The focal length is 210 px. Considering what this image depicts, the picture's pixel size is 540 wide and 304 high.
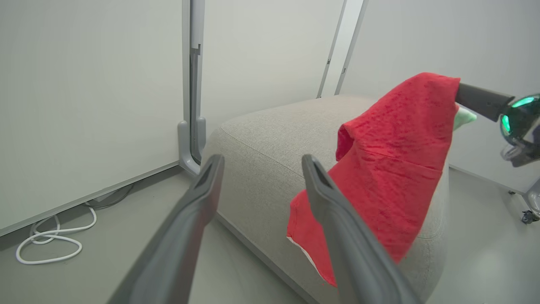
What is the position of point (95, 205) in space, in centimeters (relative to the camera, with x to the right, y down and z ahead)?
(-55.5, 19.0, 63.0)

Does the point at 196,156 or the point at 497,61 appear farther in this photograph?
the point at 497,61

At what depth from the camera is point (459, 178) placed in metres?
1.14

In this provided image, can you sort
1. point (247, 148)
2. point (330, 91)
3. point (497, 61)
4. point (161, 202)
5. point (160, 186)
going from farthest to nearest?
point (330, 91) → point (497, 61) → point (160, 186) → point (161, 202) → point (247, 148)

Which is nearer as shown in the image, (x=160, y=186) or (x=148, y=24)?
(x=148, y=24)

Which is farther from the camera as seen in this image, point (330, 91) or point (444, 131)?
point (330, 91)

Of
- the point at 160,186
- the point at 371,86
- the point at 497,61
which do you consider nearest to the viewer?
the point at 160,186

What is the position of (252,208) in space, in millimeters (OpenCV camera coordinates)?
(-39, 137, 452)

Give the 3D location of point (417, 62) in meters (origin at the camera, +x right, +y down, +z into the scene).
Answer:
(0.837, -0.475, 1.146)

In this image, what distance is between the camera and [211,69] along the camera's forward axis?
747 mm

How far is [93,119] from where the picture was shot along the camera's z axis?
0.52m

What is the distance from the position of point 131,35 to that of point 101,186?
0.44 metres

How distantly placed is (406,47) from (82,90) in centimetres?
147.0

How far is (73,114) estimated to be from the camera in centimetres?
47.8

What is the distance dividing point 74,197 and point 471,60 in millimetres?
1741

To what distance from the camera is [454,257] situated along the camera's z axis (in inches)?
25.72

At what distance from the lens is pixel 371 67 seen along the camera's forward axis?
51.03 inches

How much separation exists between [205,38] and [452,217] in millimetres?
1196

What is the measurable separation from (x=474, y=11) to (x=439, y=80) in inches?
49.49

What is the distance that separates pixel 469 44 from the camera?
988mm

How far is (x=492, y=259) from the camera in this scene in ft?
2.19

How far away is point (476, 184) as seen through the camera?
43.66 inches

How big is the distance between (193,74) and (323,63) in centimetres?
101.6
